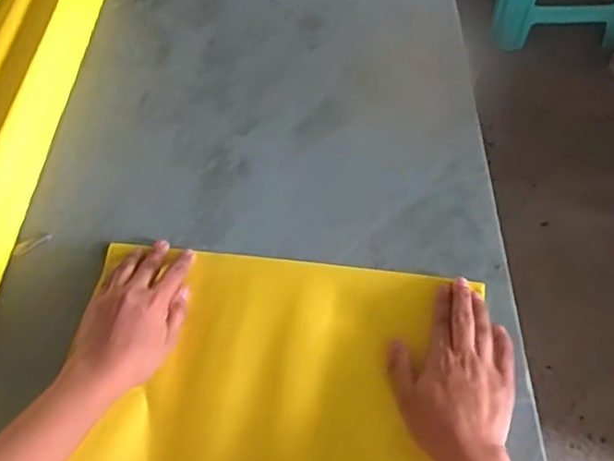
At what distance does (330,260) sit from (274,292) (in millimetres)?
65

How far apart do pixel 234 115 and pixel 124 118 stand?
12.8 centimetres

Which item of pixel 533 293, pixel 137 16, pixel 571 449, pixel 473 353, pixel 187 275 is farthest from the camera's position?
pixel 533 293

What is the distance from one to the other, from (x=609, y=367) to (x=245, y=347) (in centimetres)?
112.8

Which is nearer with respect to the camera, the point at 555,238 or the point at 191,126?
the point at 191,126

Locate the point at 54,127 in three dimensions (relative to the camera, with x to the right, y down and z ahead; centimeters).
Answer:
(-28.4, -11.8, 71.4)

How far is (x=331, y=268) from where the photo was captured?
23.52 inches

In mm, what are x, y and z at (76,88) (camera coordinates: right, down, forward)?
(-270, -170, 738)

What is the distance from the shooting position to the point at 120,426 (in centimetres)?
54.6

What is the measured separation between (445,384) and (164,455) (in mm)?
234

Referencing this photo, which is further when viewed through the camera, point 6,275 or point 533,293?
point 533,293

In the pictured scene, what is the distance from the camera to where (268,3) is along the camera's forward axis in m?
0.776

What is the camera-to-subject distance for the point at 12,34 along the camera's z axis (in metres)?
0.745

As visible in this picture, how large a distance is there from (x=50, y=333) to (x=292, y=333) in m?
0.245

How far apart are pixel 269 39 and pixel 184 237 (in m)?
0.272

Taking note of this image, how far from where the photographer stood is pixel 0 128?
67.3 cm

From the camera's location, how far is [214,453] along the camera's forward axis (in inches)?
21.26

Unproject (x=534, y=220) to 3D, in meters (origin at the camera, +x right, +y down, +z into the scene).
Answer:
(0.572, -0.029, 1.555)

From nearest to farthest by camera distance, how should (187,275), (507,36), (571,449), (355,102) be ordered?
(187,275)
(355,102)
(571,449)
(507,36)

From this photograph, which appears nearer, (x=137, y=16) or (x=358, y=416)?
(x=358, y=416)

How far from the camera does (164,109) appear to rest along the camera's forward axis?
28.29 inches

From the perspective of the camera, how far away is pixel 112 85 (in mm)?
746

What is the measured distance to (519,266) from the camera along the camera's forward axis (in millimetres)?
1538
